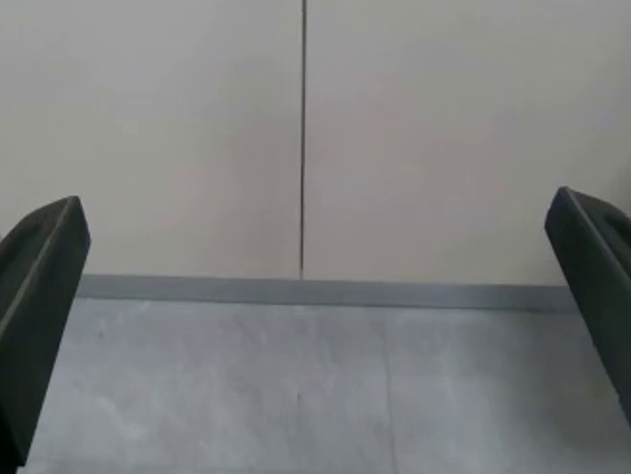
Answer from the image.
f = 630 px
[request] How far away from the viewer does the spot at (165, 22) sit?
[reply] Approximately 61.4 centimeters
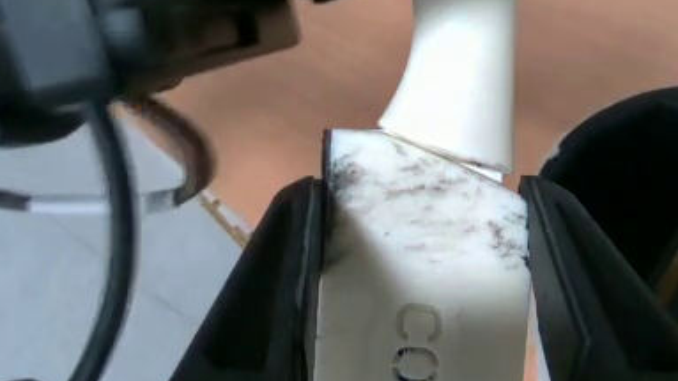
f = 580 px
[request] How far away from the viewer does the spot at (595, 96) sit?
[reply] Approximately 51.7 centimeters
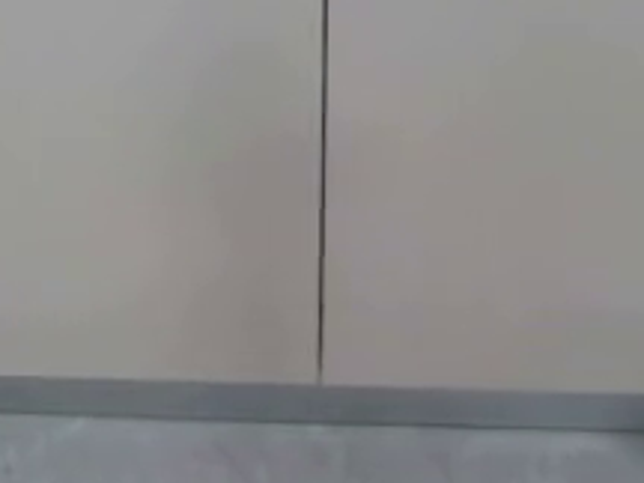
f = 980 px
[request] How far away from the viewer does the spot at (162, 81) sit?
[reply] Approximately 68.0 centimeters
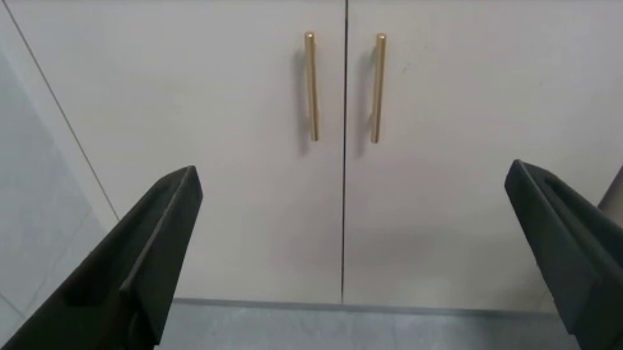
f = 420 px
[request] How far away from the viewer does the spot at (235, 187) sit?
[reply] Approximately 67.7 centimeters
